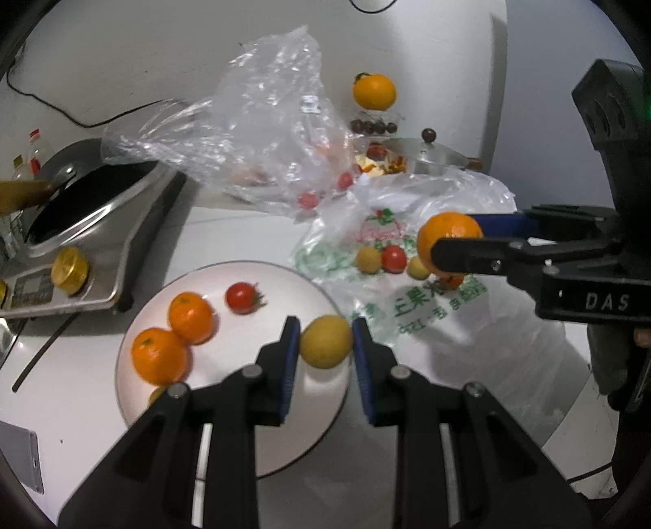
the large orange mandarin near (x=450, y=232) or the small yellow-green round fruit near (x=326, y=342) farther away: the large orange mandarin
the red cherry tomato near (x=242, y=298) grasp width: 3.0 cm
